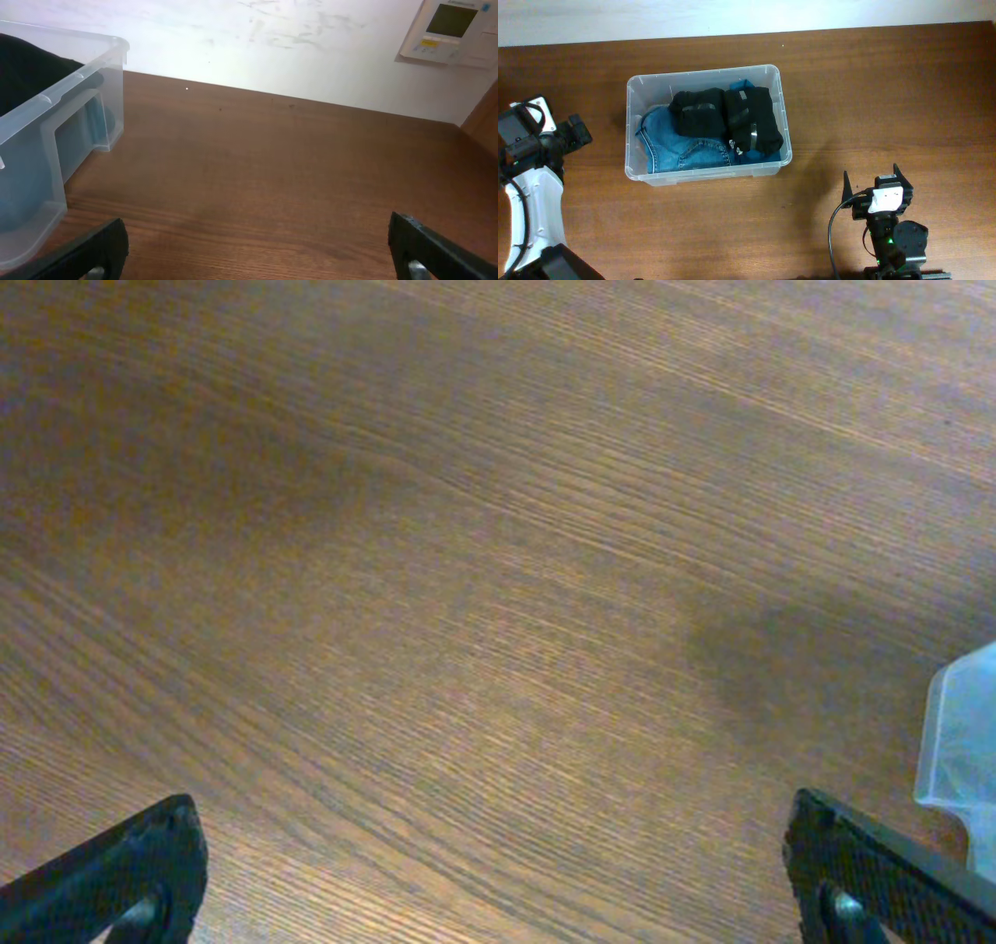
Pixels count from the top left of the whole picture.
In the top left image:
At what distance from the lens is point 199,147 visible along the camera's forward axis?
39.7 cm

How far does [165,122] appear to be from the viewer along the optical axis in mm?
439

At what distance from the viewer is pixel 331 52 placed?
1.824 feet

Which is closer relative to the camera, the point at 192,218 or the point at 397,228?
the point at 397,228

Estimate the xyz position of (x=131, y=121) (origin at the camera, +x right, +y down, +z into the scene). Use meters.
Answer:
(-0.195, -0.029, 0.424)

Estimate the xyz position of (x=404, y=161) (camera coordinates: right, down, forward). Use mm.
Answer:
(293, 42, 464)

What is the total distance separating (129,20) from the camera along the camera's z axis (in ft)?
1.754

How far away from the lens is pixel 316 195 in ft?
1.154

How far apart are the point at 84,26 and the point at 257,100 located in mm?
412

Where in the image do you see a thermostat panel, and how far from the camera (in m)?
(453, 29), 0.502 m

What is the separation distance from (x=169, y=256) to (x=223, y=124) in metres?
0.262

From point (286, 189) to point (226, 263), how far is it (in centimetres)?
13.6

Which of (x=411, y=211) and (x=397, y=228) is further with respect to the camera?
(x=411, y=211)

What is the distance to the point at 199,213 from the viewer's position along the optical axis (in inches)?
11.59

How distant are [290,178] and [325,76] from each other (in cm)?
32.0

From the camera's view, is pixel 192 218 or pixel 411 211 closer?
pixel 192 218

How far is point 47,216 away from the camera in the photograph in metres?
0.244

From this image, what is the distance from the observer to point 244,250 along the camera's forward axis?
0.867ft
